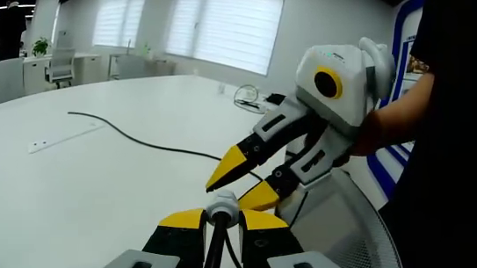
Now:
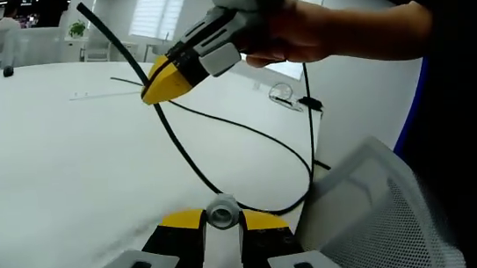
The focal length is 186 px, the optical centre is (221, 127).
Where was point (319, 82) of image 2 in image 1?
[286, 75]
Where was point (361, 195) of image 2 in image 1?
[324, 236]
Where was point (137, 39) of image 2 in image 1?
[100, 49]
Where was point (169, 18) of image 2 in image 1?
[131, 24]
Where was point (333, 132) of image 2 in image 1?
hidden
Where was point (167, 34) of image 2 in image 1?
[129, 41]
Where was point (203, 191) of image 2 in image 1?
hidden
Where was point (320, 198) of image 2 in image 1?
hidden
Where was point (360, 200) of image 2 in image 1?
[323, 242]
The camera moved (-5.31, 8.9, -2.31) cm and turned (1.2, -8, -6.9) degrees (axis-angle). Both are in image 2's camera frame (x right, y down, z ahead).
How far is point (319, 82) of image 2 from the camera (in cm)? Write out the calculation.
In image 1: (286, 75)
Lens distortion: too large to triangulate
Depth by eye ~ 215.3 cm
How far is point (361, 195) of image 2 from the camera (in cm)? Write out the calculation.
In image 1: (324, 236)
Lens distortion: too large to triangulate
Depth by eye ~ 22.2 cm
